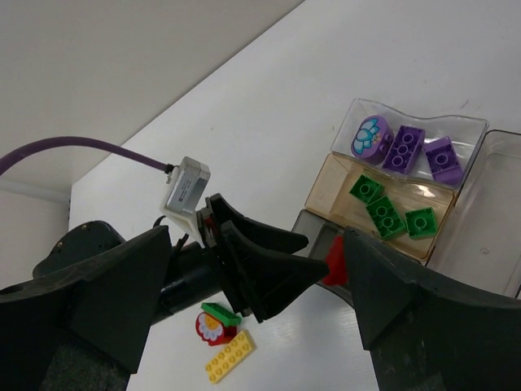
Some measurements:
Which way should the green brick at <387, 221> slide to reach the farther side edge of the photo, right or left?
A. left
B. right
A
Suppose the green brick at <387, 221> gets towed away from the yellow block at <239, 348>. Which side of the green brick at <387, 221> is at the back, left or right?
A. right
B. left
B
